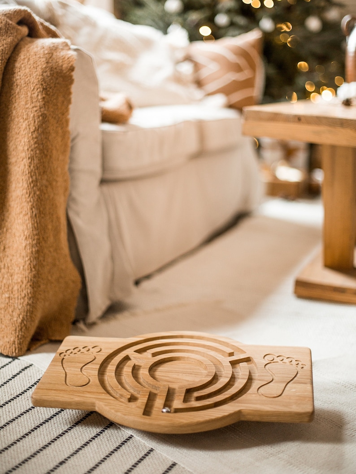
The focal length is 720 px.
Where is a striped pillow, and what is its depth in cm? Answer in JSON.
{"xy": [231, 67], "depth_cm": 431.3}
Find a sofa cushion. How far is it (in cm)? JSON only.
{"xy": [167, 138], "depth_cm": 325.0}
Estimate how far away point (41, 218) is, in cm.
254.6
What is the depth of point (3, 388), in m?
2.368
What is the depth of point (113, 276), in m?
2.988
